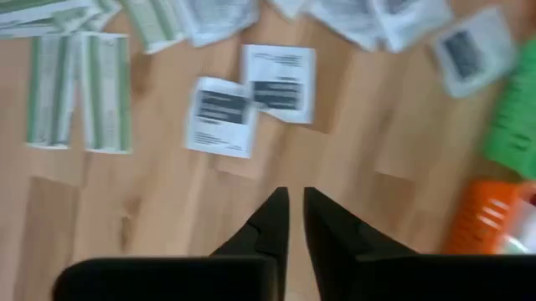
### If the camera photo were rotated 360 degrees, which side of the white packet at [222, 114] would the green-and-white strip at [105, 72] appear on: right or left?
Left.

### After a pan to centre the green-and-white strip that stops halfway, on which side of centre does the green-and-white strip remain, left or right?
Left.

